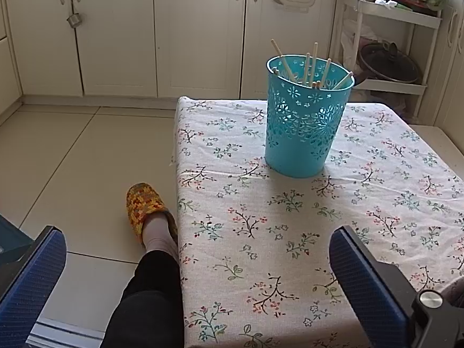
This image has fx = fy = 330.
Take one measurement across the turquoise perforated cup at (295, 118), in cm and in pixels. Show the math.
Actual span ≈ 10.6 cm
Edges: (267, 115), (339, 123)
Apparent span = √((339 - 267)² + (123 - 115)²) = 72 px
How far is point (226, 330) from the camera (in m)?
0.281
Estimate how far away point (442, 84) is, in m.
0.939
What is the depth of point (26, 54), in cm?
141.7
